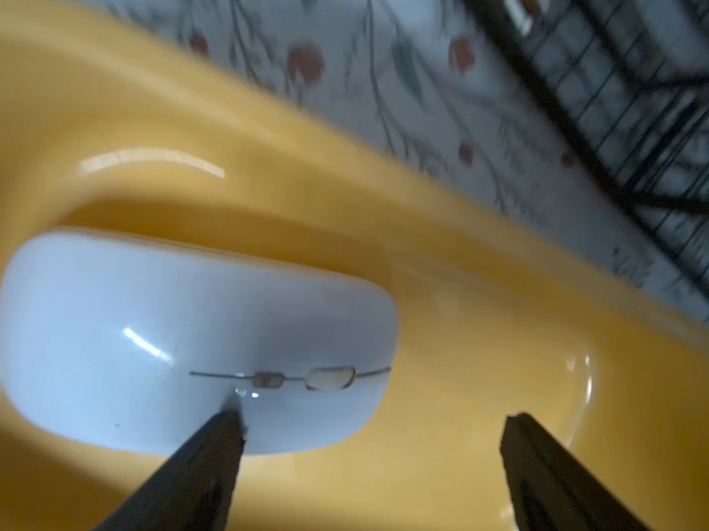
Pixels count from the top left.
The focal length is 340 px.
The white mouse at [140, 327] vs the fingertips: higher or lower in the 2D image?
Higher
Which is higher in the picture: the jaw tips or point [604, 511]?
The jaw tips
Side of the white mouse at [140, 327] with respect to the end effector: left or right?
Left
